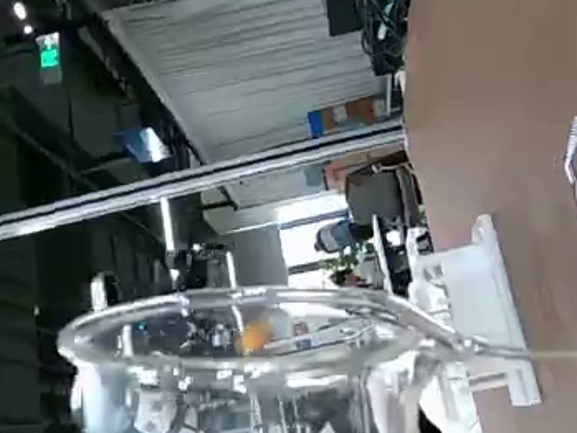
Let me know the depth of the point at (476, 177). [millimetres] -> From where the picture was taken, the point at (476, 177) is about 754 millimetres away.
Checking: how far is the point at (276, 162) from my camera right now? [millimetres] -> The point at (276, 162) has a depth from the camera of 1332 millimetres.
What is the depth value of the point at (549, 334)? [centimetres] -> Looking through the camera, the point at (549, 334) is about 58.5 centimetres away.
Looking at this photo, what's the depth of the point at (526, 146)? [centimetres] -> Measured from the camera, the point at (526, 146) is 54.3 centimetres away.
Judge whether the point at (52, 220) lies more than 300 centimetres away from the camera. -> No.
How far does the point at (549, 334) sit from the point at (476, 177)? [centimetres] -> The Euclidean distance from the point at (476, 177) to the point at (549, 334) measures 23.2 centimetres.
